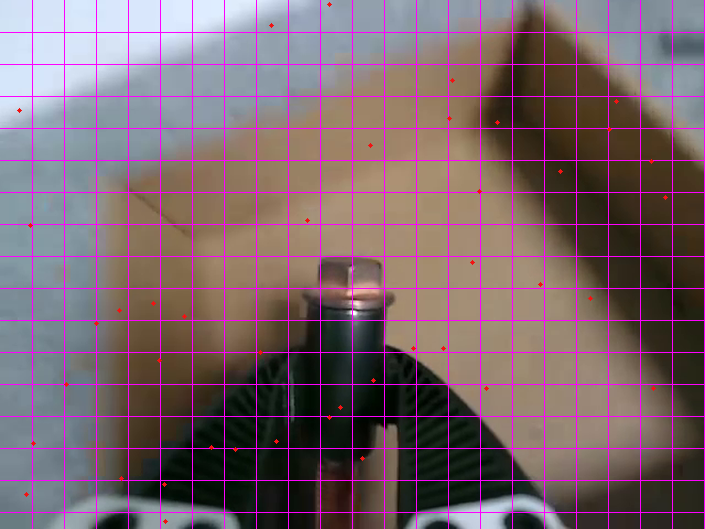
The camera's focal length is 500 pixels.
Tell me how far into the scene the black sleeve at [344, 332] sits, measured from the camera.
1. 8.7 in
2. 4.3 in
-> 2
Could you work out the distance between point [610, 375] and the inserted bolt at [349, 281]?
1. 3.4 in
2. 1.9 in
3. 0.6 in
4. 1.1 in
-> 1
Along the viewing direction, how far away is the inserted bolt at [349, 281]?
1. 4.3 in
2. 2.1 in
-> 1
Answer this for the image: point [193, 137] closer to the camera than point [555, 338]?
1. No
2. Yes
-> 1
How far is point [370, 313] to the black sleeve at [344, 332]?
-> 0.3 in.
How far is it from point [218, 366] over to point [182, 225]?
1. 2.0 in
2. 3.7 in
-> 1
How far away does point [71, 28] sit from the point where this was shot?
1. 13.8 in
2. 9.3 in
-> 2
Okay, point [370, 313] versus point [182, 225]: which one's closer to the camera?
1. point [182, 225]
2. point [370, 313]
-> 2
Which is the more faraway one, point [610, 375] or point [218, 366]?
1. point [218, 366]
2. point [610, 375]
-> 1
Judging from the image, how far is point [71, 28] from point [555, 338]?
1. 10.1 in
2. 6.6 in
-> 1
